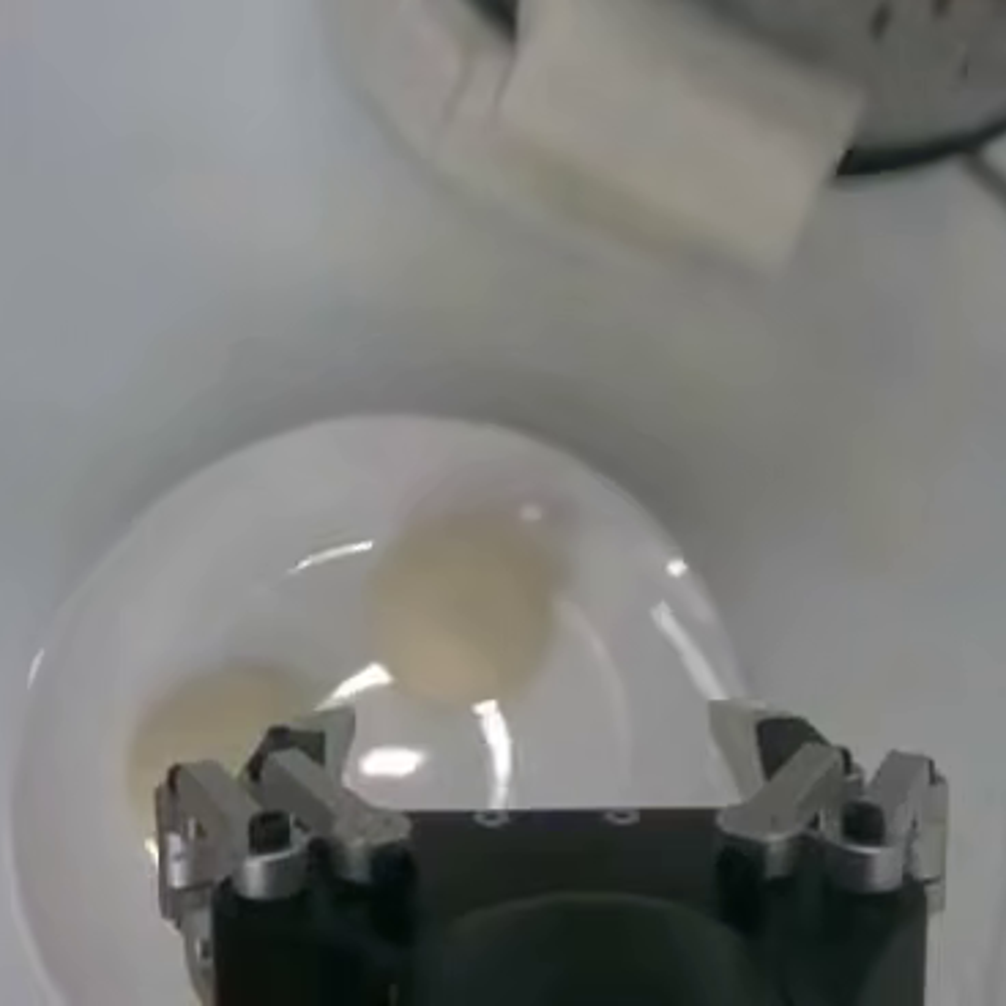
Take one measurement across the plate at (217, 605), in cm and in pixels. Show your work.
Real size ~ 29.5 cm
Opposite edges: (15, 801), (675, 553)
Apparent size = sqrt((675 - 15)**2 + (801 - 553)**2) = 705 px
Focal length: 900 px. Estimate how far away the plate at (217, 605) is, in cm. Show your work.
Distance from the camera = focal length * real size / apparent size = 900 * 29.5 / 705 = 37.7 cm
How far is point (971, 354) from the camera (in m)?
0.458
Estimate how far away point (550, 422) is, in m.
0.412
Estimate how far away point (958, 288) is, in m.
0.454
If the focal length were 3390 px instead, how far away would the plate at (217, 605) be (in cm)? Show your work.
Distance from the camera = focal length * real size / apparent size = 3390 * 29.5 / 705 = 141.9 cm
